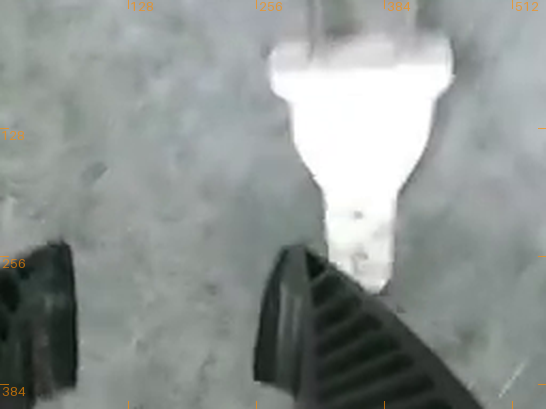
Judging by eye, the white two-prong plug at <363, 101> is 155 mm from the camera.
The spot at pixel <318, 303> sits 117 mm from the camera.
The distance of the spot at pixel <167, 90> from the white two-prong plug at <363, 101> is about 31 mm.
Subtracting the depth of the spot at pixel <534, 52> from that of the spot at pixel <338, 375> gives -47 mm.
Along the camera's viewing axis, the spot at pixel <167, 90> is 152 mm out.
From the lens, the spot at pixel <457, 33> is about 150 mm away.
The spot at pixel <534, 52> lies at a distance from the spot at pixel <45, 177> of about 79 mm.
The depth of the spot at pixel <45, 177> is 160 mm.
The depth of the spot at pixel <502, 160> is 163 mm.
